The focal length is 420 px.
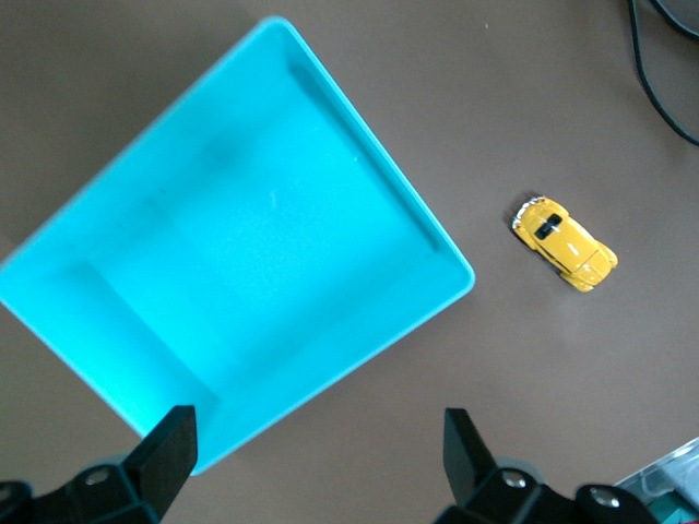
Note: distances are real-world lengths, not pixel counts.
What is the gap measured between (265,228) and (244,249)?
0.032 m

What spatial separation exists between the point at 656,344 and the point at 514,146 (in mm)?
263

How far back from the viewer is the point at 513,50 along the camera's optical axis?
0.370 metres

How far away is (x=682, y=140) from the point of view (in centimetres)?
38.6

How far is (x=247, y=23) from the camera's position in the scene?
37.1cm

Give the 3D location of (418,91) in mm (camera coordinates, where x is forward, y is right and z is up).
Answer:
(382, 61, 157)

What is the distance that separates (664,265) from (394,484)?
14.96 inches

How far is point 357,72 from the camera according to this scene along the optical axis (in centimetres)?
37.9

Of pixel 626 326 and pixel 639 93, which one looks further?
pixel 626 326

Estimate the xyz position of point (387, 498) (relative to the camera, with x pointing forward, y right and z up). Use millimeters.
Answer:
(510, 43, -285)

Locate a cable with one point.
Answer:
(642,78)

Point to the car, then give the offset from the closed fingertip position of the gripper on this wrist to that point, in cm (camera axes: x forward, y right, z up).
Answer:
(567, 243), offset (21.8, 20.6, 7.8)

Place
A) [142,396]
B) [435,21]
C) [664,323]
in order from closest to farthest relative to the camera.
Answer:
[435,21], [142,396], [664,323]

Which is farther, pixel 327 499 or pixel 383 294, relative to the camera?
pixel 327 499

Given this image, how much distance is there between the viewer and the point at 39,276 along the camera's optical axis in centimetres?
37.7

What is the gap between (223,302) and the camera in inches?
17.52

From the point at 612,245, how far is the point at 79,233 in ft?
1.646

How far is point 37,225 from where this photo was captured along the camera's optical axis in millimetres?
430

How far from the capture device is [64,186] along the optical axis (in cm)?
41.8
